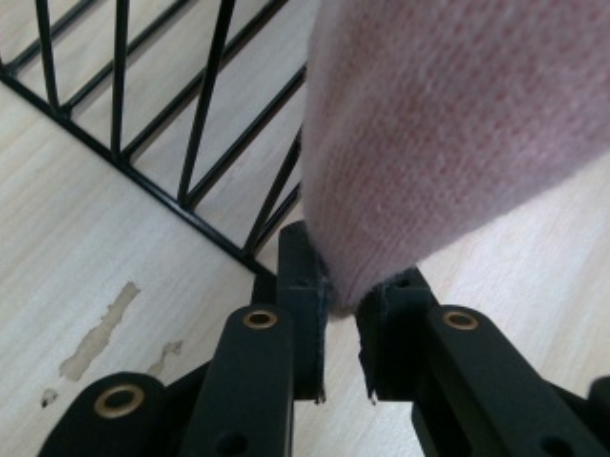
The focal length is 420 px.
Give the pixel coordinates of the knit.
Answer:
[483, 134]

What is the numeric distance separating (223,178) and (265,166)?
0.059 ft

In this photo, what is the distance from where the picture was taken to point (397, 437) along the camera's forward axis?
0.500 ft

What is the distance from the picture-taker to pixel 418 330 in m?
0.077

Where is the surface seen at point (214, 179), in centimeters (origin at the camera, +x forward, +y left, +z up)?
(16.7, 3.7, 2.0)

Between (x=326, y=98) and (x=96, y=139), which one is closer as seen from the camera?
(x=326, y=98)

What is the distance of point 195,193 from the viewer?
16.3cm

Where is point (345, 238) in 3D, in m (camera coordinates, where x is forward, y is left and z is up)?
(0.080, -0.008, -0.002)

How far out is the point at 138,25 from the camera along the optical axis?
0.183m

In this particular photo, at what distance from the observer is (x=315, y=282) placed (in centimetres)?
8.2

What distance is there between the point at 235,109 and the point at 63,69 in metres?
0.075

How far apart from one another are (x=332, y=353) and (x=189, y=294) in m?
0.059

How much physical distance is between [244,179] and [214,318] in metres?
0.057

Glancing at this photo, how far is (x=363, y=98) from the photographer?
64 mm

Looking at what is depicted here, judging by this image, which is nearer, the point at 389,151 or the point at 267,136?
the point at 389,151

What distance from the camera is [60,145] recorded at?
16.5 centimetres

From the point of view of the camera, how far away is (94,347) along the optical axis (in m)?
0.149
